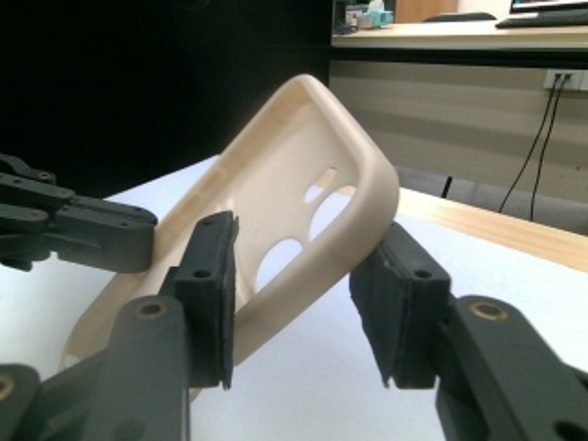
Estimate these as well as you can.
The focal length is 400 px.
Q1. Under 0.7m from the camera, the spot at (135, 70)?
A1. No

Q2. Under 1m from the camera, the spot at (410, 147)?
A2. No

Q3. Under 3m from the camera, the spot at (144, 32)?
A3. Yes

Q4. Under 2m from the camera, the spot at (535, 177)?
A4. Yes

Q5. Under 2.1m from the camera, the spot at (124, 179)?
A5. Yes

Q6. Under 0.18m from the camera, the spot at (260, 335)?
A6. Yes

